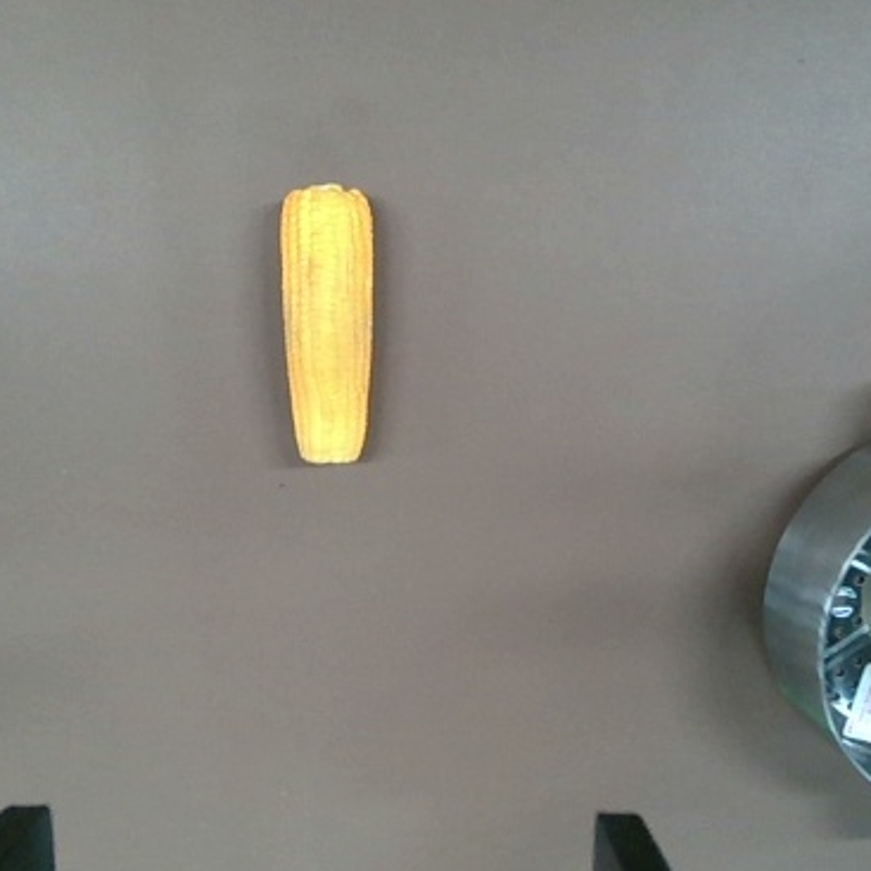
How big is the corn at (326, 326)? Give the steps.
Real size ≈ 15.2 cm
Edge pixels: (326, 186), (326, 461)
Size in the image = 461 - 186 = 275 px
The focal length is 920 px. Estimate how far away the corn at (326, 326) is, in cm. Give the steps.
Depth = focal length * real size / size in the image = 920 * 15.2 / 275 = 50.9 cm
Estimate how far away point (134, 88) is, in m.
0.515
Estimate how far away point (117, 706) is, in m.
0.596
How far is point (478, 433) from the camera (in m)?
0.568
